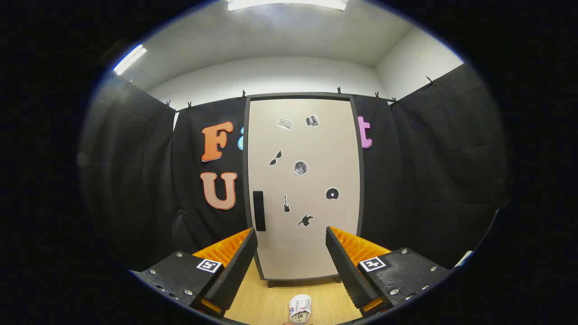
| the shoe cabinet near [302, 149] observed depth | 47.1 centimeters |
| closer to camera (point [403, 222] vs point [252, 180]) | point [252, 180] |
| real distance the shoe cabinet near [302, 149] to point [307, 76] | 116.9 centimeters |
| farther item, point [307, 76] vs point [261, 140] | point [307, 76] |
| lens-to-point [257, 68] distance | 111.5 centimeters |
